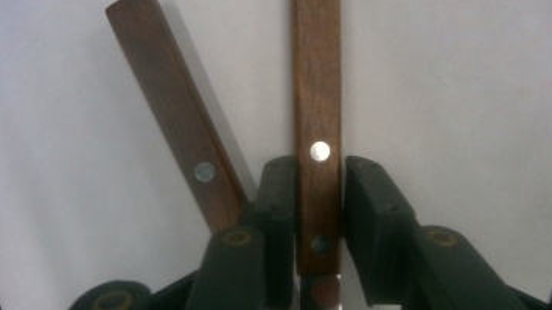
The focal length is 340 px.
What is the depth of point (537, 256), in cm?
11.1
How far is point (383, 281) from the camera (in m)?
0.073
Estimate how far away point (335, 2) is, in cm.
8.5
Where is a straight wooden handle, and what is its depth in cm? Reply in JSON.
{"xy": [136, 16], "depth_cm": 10.5}
